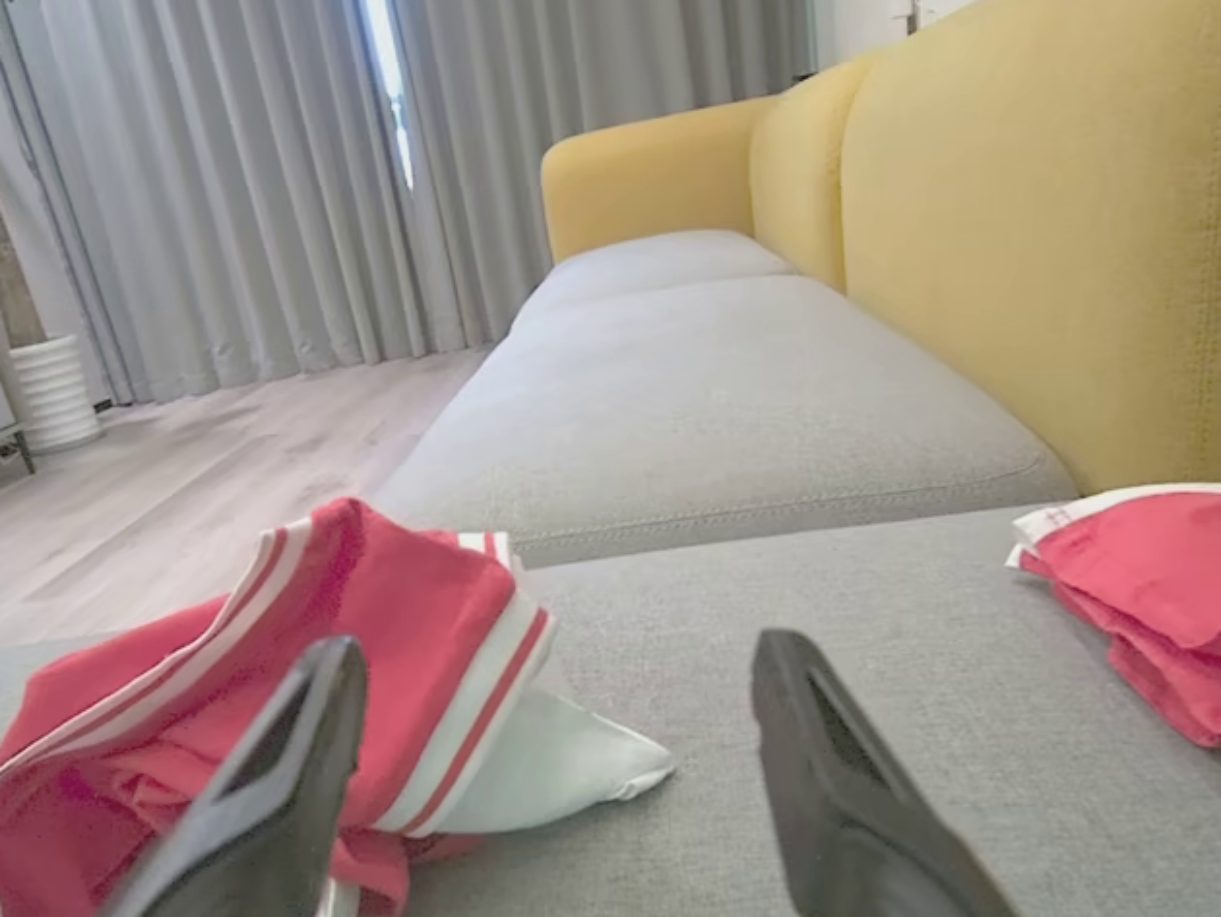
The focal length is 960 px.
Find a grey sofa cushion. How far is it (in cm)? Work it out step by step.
Location: (704, 411)
Edge pixels: (413, 450), (963, 380)
Size in the image = sqrt((963 - 413)^2 + (450 - 380)^2) = 554 px
Physical size ≈ 50.0 cm
Distance = focal length * physical size / size in the image = 960 * 50.0 / 554 = 86.6 cm
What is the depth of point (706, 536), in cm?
68.1
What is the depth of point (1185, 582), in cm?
31.0
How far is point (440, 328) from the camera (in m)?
3.84
